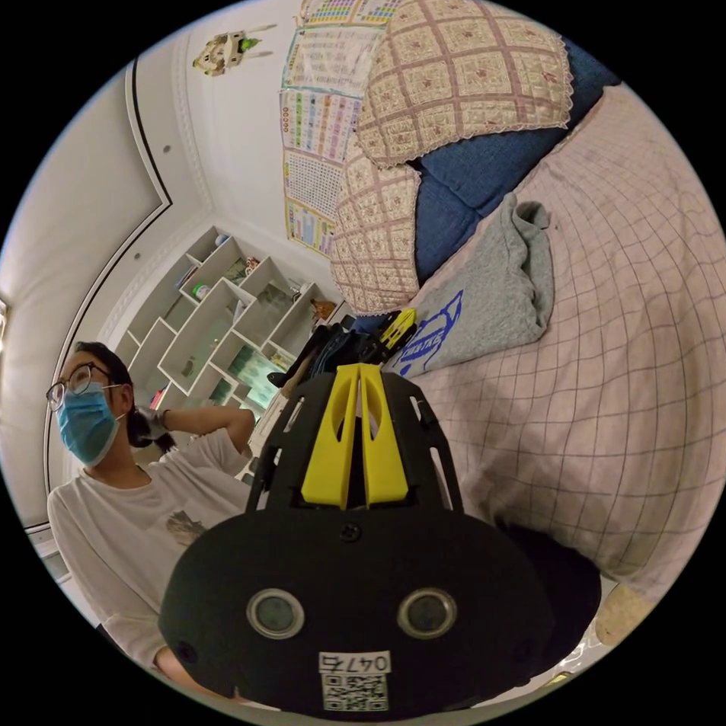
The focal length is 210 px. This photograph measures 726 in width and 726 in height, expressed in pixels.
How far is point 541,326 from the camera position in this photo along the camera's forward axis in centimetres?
17.1

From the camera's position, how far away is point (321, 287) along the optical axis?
2585 mm

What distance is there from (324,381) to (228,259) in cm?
354.3

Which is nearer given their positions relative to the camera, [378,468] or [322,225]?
[378,468]

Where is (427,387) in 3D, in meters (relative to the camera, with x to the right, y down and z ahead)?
(0.119, 0.044, 0.377)

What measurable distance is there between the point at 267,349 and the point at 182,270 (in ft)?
6.266

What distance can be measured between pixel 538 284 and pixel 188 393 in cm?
283.8

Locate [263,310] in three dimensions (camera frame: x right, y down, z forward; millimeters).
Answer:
(-1334, -704, 2620)

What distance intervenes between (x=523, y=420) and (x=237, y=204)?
3403 mm

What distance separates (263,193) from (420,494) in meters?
2.803

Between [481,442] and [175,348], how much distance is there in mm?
3042

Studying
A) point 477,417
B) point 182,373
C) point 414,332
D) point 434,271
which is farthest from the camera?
point 182,373

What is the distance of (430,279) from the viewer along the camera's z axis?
92.2 centimetres

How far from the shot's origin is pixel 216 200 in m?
2.091

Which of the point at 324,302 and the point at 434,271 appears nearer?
the point at 434,271

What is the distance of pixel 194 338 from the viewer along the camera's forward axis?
2.289 m

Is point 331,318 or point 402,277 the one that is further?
point 331,318

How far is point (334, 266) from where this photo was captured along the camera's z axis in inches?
65.93

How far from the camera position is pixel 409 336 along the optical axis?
697mm

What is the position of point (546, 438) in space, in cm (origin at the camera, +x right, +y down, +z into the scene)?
(14.6, 5.9, 12.5)

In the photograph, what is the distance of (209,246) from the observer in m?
2.466

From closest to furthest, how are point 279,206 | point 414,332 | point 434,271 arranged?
point 414,332 → point 434,271 → point 279,206

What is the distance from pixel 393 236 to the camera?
943mm
